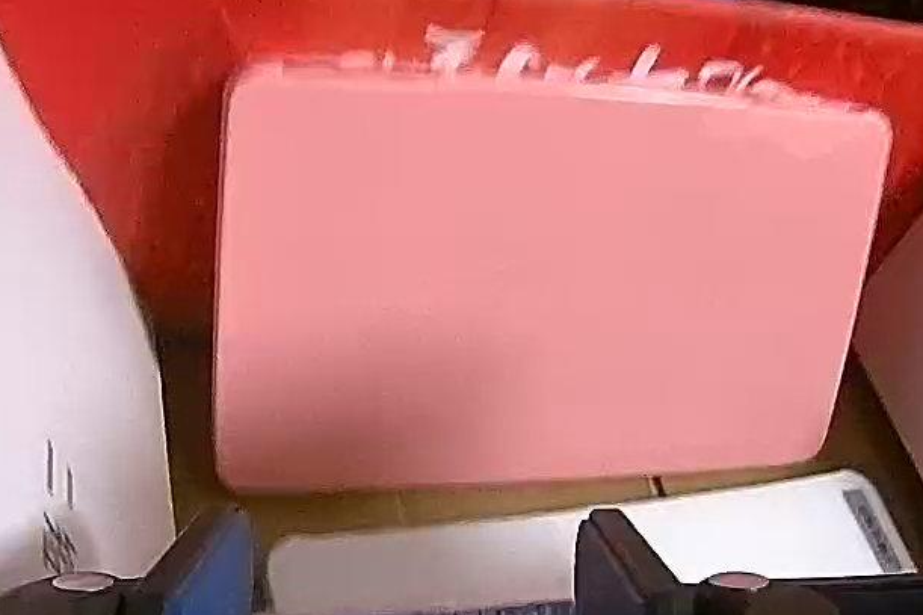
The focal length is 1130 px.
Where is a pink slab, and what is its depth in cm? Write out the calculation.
Pixel: (535, 289)
Opposite edges: (546, 485), (553, 66)
Size in pixels = sqrt((553 - 546)^2 + (485 - 66)^2) = 419 px
Actual size: about 11.0 cm
Depth = focal length * actual size / size in pixels = 1130 * 11.0 / 419 = 29.7 cm
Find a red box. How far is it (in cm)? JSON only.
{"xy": [583, 30], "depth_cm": 27.6}
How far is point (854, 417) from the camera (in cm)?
34.2
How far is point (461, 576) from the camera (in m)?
0.271
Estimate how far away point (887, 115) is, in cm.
31.1
